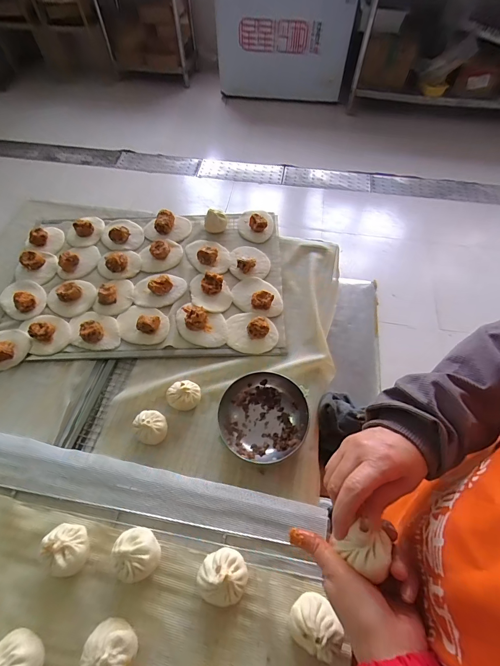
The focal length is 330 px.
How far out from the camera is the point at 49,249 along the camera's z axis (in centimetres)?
76.9

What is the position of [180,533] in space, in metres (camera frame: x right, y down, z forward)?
(-0.090, 0.262, 0.428)

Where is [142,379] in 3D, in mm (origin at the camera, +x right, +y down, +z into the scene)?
(-202, 88, 617)

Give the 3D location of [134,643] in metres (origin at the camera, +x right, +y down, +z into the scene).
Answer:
(-0.126, 0.340, 0.358)

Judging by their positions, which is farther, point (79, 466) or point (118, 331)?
point (118, 331)

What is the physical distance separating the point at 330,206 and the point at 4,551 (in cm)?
219.9

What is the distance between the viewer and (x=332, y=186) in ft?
7.355

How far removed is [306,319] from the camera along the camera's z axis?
66.9 cm

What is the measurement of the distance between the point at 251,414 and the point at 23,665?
1.262 ft

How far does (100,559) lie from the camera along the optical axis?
1.349 ft

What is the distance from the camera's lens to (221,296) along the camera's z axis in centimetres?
69.1

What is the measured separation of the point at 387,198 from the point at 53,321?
212.5 centimetres

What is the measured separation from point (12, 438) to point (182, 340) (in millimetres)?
307

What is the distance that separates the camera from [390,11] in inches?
77.06

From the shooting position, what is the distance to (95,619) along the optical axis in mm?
380

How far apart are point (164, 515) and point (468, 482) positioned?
36.1 centimetres

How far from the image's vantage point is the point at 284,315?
2.239 ft

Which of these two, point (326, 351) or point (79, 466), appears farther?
point (326, 351)

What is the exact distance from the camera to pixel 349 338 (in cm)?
71.7

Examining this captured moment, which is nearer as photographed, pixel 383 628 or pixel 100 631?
pixel 383 628

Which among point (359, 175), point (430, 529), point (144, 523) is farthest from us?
point (359, 175)

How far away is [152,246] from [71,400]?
370mm

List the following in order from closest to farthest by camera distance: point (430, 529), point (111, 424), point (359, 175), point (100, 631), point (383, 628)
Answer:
point (383, 628) < point (430, 529) < point (100, 631) < point (111, 424) < point (359, 175)
